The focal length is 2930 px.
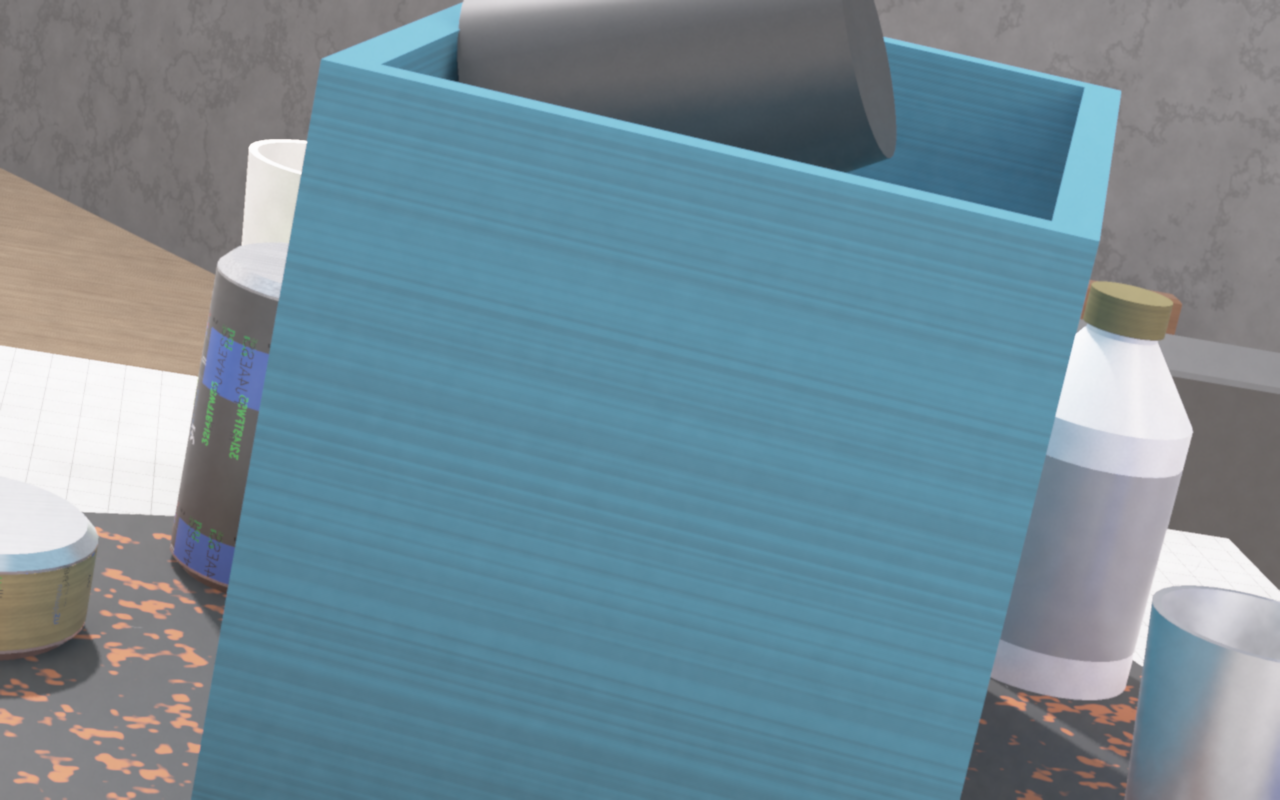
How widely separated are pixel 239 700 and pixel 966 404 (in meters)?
0.211

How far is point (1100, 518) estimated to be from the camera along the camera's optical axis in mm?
1044

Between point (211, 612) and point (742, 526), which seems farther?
point (211, 612)

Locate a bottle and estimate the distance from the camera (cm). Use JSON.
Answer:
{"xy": [1098, 505], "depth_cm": 104.2}

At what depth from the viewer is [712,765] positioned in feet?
2.504

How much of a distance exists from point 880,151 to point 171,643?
28.6 centimetres

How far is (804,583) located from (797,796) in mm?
58

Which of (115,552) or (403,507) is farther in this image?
(115,552)

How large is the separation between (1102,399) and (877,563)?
1.041 ft

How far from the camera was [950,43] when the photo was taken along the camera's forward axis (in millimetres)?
3693

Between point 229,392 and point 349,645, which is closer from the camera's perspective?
point 349,645

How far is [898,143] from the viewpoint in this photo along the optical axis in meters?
1.008

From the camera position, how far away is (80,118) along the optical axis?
5019mm

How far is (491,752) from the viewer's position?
0.773 meters

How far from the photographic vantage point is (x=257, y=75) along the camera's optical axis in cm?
467.4

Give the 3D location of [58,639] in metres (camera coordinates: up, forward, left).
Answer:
(-0.074, 0.906, 0.180)

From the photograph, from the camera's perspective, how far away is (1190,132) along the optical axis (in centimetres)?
345.0

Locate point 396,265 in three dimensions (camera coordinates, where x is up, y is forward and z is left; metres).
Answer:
(0.034, 0.748, 0.062)
